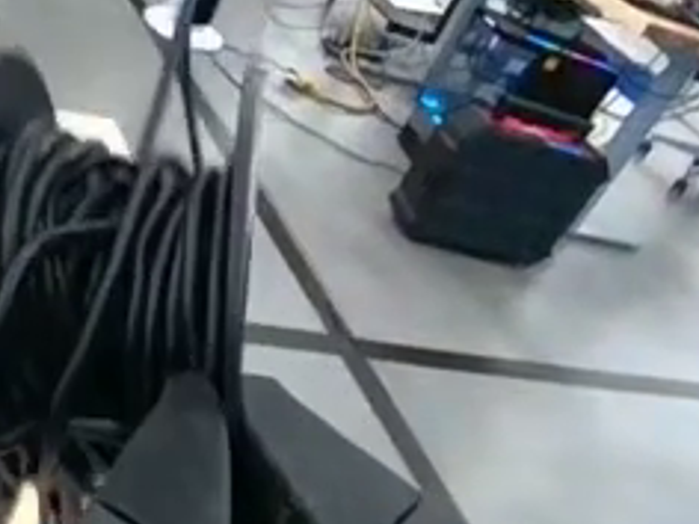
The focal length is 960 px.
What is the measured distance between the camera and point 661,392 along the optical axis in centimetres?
282.9

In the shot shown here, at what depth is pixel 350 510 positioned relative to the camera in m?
0.073

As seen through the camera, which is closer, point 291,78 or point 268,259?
point 268,259

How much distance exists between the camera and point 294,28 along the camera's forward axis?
155.68 inches

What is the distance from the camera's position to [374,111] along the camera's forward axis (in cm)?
362.4

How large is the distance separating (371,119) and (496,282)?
36.06 inches

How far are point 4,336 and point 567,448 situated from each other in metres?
2.329

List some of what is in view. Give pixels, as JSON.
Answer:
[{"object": "cords", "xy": [78, 318]}]

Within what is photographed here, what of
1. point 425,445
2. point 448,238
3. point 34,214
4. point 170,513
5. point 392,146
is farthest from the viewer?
point 392,146

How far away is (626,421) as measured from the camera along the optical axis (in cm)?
259.5

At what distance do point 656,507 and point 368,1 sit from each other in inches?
97.23

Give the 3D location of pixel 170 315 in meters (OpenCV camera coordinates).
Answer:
(-0.022, 0.007, 0.115)

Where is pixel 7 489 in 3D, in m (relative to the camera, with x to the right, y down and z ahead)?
(-0.046, 0.031, 0.124)

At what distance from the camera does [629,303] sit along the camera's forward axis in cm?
324.1

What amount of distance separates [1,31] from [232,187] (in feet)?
9.314

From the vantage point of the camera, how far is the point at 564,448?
2.352m

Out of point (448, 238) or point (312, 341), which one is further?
point (448, 238)

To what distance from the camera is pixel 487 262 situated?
9.866ft
